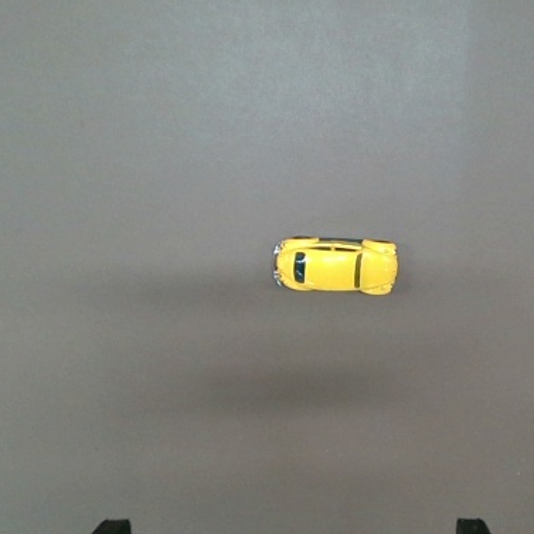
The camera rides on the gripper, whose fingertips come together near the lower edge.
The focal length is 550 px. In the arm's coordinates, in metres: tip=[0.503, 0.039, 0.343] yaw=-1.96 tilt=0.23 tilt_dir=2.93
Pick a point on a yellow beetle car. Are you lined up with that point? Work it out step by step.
Yellow beetle car: pixel (308, 264)
Spot straight below the gripper: (301, 279)
Offset right in the image ≈ 0.005 m
Offset up in the image ≈ 0.013 m
Image right, in the arm's axes = (cos(yaw), sin(yaw)) = (cos(-1.96), sin(-1.96)) = (-0.379, -0.925)
Image up, in the arm's axes = (-sin(yaw), cos(yaw)) = (0.925, -0.379)
Move = offset right × image right + offset up × image up = 0.005 × (-0.379, -0.925) + 0.013 × (0.925, -0.379) = (0.010, -0.010) m
New position = tip + move = (0.503, 0.039) + (0.010, -0.010) = (0.513, 0.029) m
Distance to move = √(0.010² + (-0.010)²) = 0.014 m
Lined up (within 0.02 m)? 0.014 < 0.02, so yes
